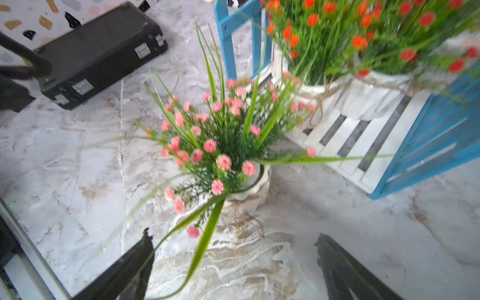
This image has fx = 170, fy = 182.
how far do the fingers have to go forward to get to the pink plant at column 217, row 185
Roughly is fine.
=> 4 cm
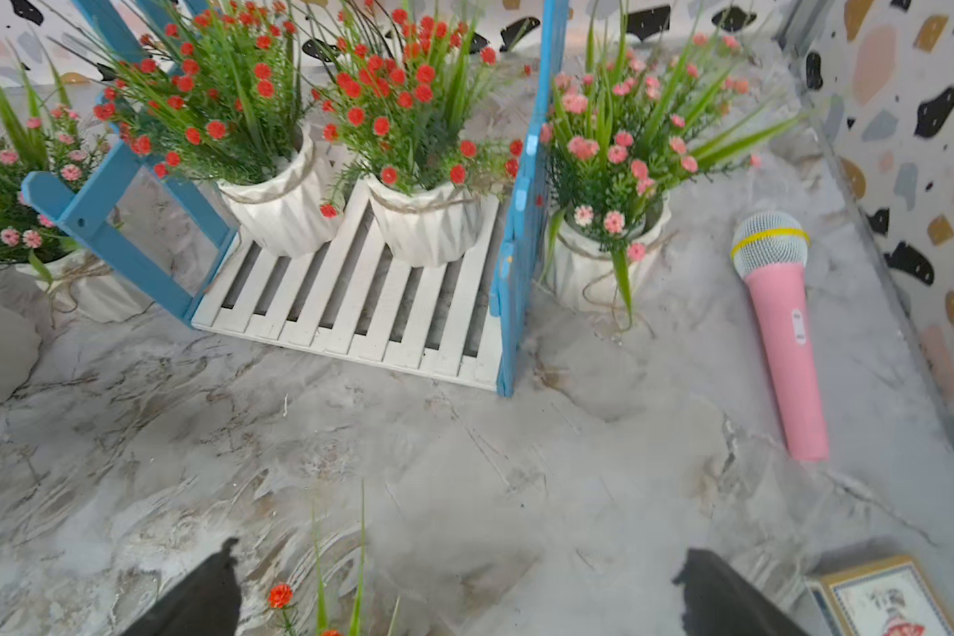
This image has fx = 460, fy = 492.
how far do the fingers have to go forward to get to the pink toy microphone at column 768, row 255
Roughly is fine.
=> 26 cm
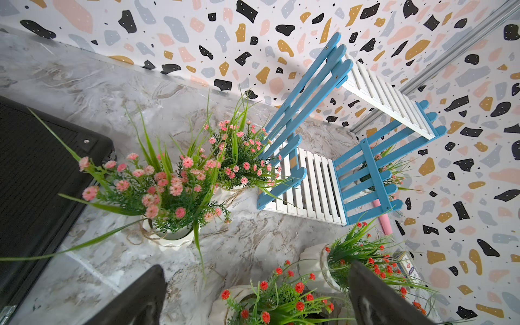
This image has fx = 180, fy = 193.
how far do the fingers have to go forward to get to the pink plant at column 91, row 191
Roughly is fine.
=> 6 cm
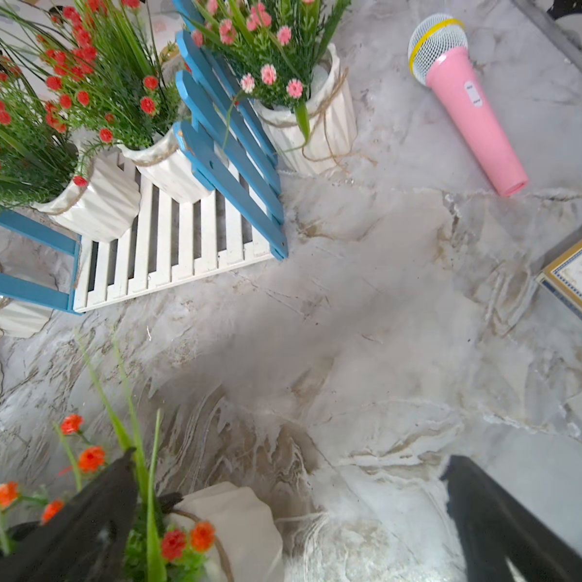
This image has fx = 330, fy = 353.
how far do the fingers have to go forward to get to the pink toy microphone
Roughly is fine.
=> 28 cm
